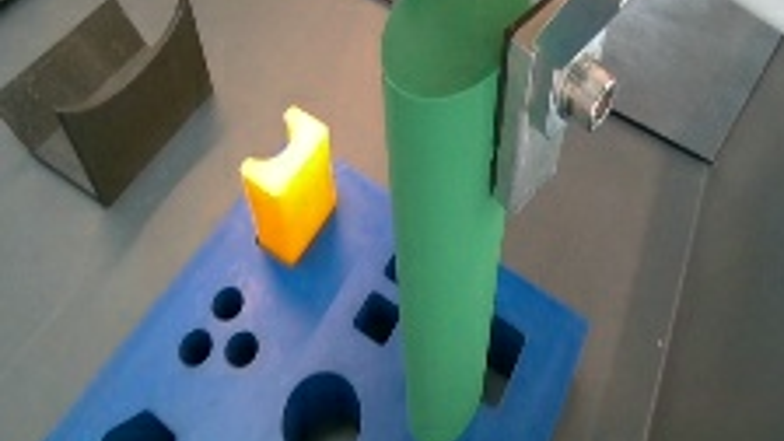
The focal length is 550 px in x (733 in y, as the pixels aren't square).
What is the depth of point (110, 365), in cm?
30.8
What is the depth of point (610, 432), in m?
0.358
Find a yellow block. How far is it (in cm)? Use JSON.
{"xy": [292, 194], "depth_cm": 31.6}
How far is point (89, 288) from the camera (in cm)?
38.8
